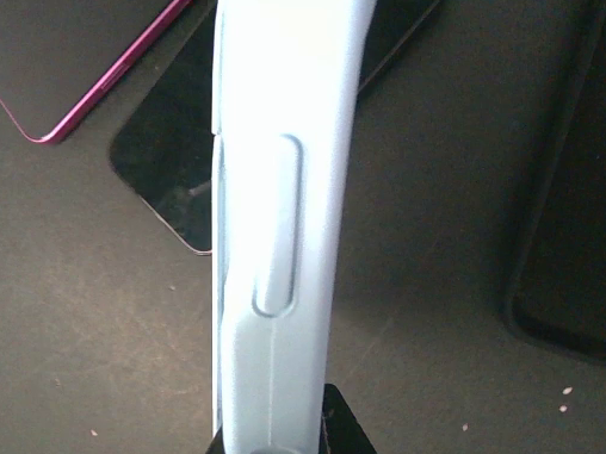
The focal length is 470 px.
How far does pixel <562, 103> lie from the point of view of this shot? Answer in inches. 6.8 in.
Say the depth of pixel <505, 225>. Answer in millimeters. 176 mm.
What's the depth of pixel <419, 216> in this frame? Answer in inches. 7.2 in.
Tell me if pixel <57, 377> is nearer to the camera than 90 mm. No.
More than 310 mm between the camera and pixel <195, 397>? No.
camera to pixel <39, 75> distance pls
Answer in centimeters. 20.9 cm.
